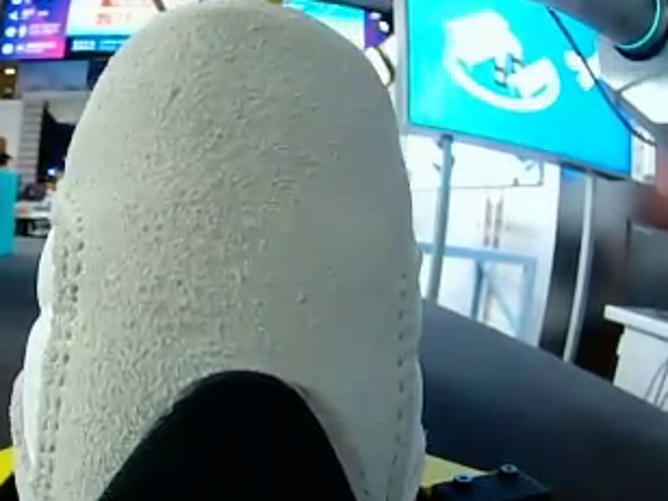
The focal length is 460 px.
Operator: Who's closer to the camera, the point at x=241, y=105 or the point at x=506, y=454?
Robot: point at x=241, y=105
Operator: Between the point at x=92, y=278 and the point at x=528, y=224, what's the distance? I need it in millimeters. Number only.
Robot: 3682
Operator: Distance, the point at x=567, y=463 to the point at x=499, y=109? I need it in millimeters. Number only.
Robot: 1586
Operator: Based on this photo, what's the distance between the point at x=241, y=105 and the point at x=506, y=454? I need it in millimeters. Number only.
Robot: 211
Operator: Identify whichever of the point at x=499, y=109 and the point at x=393, y=415 lies farther from the camera.
Robot: point at x=499, y=109
Operator: So how far away from us is the point at x=528, y=224 in this picture? I need it in millimeters. Number only.
Robot: 3376
